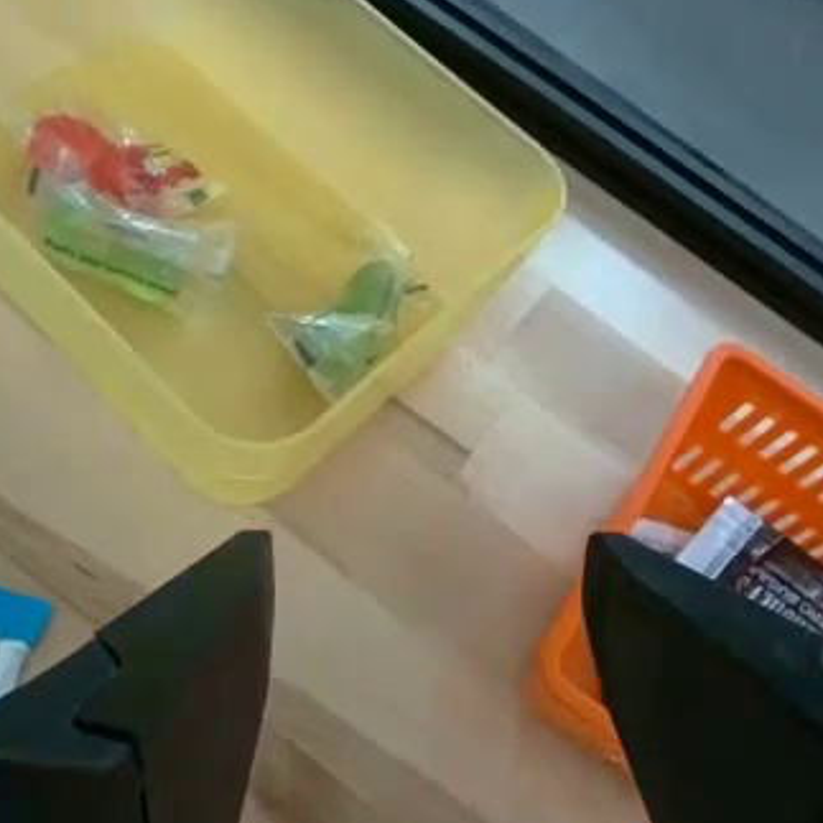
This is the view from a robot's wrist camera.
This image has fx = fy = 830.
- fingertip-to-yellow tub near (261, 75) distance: 23.5 cm
